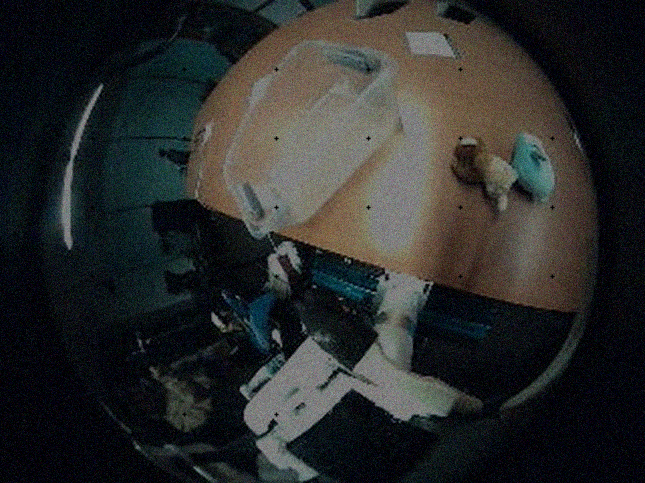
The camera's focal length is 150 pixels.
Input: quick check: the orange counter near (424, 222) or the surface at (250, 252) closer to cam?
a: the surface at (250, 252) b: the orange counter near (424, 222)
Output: b
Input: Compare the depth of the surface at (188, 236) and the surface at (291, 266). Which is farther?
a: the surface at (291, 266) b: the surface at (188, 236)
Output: b
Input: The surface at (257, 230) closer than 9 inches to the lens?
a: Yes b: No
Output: b
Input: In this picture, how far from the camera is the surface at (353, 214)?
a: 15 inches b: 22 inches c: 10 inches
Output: a
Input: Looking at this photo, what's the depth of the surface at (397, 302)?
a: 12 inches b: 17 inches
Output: a
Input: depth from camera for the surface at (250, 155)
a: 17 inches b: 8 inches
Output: a
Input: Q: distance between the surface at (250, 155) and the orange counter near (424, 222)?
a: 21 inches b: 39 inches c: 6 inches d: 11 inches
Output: a
